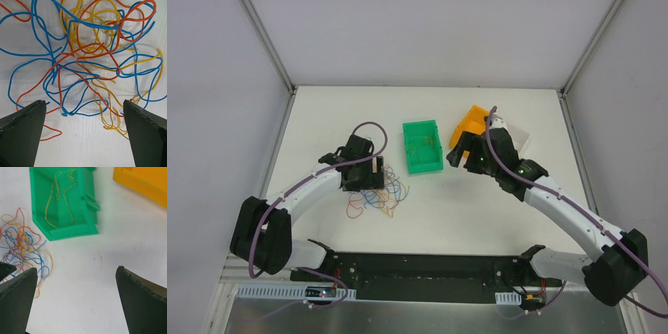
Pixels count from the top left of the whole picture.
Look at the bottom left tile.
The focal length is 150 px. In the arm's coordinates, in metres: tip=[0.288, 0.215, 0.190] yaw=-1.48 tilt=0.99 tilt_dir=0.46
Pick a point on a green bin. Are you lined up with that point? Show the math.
Green bin: pixel (69, 231)
Where the gripper would land if lowered vertically: (118, 259)
Offset right in the picture ≈ -0.092 m
Offset up in the picture ≈ 0.059 m
Picture right, in the arm's axes = (cos(yaw), sin(yaw)) = (cos(-1.48), sin(-1.48)) = (0.091, -0.996)
Picture up, in the arm's axes = (-sin(yaw), cos(yaw)) = (0.996, 0.091)
Move = offset right · picture right + offset up · picture up = -0.092 · (0.091, -0.996) + 0.059 · (0.996, 0.091) = (0.050, 0.097) m
Goal = tip + move = (0.288, 0.215) + (0.050, 0.097) = (0.338, 0.312) m
Length of the move = √(0.050² + 0.097²) = 0.109 m
Lined up (within 0.02 m)? 0.109 ≥ 0.02, so no
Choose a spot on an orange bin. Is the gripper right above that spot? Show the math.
Orange bin: pixel (152, 184)
Where the gripper would land if lowered vertically: (118, 259)
Offset right in the picture ≈ 0.066 m
Offset up in the picture ≈ 0.119 m
Picture right, in the arm's axes = (cos(yaw), sin(yaw)) = (cos(-1.48), sin(-1.48)) = (0.091, -0.996)
Picture up, in the arm's axes = (-sin(yaw), cos(yaw)) = (0.996, 0.091)
Move = offset right · picture right + offset up · picture up = 0.066 · (0.091, -0.996) + 0.119 · (0.996, 0.091) = (0.125, -0.055) m
Goal = tip + move = (0.288, 0.215) + (0.125, -0.055) = (0.413, 0.160) m
Length of the move = √(0.125² + (-0.055)²) = 0.137 m
Lined up (within 0.02 m)? 0.137 ≥ 0.02, so no
